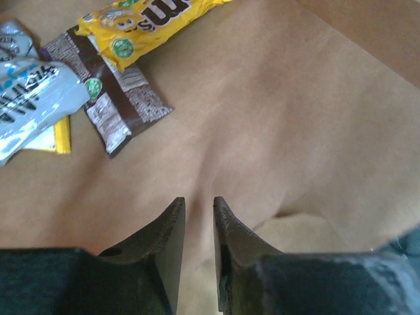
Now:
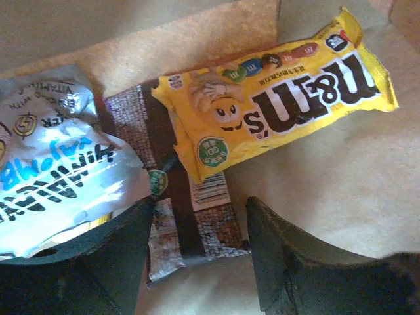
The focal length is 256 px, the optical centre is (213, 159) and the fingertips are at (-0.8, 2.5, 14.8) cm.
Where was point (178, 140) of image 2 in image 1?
[99, 49]
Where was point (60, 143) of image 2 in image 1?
[14, 71]
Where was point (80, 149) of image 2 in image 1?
[30, 70]
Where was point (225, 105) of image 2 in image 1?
[123, 20]
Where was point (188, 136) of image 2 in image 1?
[104, 43]
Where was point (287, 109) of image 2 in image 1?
[163, 11]
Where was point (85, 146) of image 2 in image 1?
[33, 68]
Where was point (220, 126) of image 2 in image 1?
[123, 31]
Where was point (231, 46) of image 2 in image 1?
out of view
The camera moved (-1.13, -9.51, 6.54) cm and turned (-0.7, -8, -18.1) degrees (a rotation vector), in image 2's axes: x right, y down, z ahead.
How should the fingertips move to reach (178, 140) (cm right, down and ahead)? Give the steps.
Same point in image 1: (99, 49)
Lens distortion: small
Corrected for the turn = (99, 49) rotated by (0.7, 8, 18.1) degrees = (177, 26)
Disparity in y = 26 − 140 = -114 px
Pixels from centre = 26 − 159 = -133 px
Depth = (focal length × move down − pixels from centre × move ahead) / disparity = (256 × (-9.51) − (-133) × 6.54) / (-114) = (-2434.56 − (-869.82)) / (-114) = -1564.74 / (-114) = 13.7 cm
Right of the camera = (x − centre x) × depth / focal length = (178 − 213) × 13.7 / 256 = -1.9 cm
Down from the camera = (y − centre y) × depth / focal length = (140 − 159) × 13.7 / 256 = -1.0 cm
Offset = (right, down, depth) − fingertips = (-1.9, -1.0, 13.7) − (-0.8, 2.5, 14.8) = (-1.1, -3.5, -1.1) cm
Between the fingers? no
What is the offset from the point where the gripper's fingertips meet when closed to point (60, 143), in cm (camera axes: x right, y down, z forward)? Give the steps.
Same point in image 1: (14, 71)
Lens distortion: small
Corrected for the turn = (14, 71) rotated by (0.7, 8, 18.1) degrees = (98, 27)
Disparity in y = 27 − 143 = -116 px
Pixels from centre = 27 − 159 = -132 px
Depth = (focal length × move down − pixels from centre × move ahead) / disparity = (256 × (-9.51) − (-132) × 6.54) / (-116) = (-2434.56 − (-863.28)) / (-116) = -1571.28 / (-116) = 13.5 cm
Right of the camera = (x − centre x) × depth / focal length = (60 − 213) × 13.5 / 256 = -8.1 cm
Down from the camera = (y − centre y) × depth / focal length = (143 − 159) × 13.5 / 256 = -0.8 cm
Offset = (right, down, depth) − fingertips = (-8.1, -0.8, 13.5) − (-0.8, 2.5, 14.8) = (-7.3, -3.3, -1.3) cm
Between the fingers? no
